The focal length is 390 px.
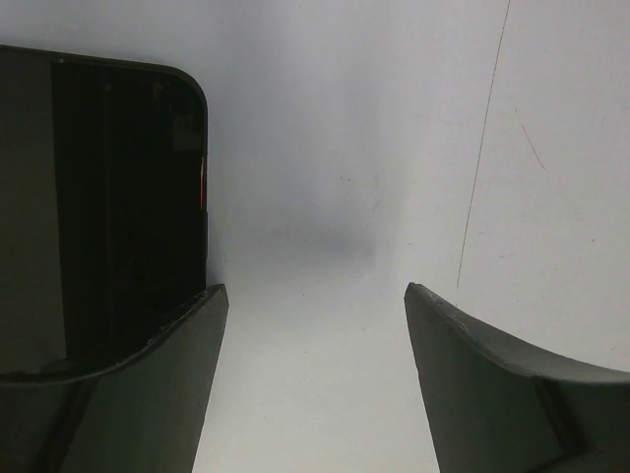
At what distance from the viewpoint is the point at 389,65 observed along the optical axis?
14.1 centimetres

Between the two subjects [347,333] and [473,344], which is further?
[347,333]

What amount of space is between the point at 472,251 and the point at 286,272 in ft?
0.286

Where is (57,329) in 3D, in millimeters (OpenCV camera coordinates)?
(-91, 31, 133)

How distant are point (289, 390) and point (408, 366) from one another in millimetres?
59

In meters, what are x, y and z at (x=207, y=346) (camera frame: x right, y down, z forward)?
(-0.037, 0.035, 0.127)

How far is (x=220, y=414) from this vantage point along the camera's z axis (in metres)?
0.166

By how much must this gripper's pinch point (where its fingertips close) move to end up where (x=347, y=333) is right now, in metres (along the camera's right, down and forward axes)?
(0.015, 0.024, 0.022)

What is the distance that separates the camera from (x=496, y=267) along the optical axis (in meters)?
0.185

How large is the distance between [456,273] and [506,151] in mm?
58

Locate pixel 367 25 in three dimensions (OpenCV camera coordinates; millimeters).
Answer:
(17, -76, 135)

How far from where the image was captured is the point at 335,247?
0.157 meters

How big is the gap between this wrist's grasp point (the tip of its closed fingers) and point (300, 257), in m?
0.013

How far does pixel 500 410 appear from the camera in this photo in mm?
73

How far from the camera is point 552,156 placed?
0.174 metres

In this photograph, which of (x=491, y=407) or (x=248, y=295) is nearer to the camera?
(x=491, y=407)

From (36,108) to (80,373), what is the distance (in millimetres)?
85

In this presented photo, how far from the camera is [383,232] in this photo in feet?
0.529

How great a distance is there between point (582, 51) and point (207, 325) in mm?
187

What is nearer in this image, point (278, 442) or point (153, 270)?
point (153, 270)

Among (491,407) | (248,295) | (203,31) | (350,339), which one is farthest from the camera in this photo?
(350,339)

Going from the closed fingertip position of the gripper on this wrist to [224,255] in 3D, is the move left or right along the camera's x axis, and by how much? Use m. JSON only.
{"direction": "left", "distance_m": 0.033}

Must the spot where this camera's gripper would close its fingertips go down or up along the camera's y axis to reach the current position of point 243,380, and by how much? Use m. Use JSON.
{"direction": "down", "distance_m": 0.043}

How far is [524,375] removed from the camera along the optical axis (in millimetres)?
65

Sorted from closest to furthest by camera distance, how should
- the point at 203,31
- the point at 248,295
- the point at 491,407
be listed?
the point at 491,407 < the point at 203,31 < the point at 248,295

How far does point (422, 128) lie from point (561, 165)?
76mm

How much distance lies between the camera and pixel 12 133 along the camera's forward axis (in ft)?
0.363
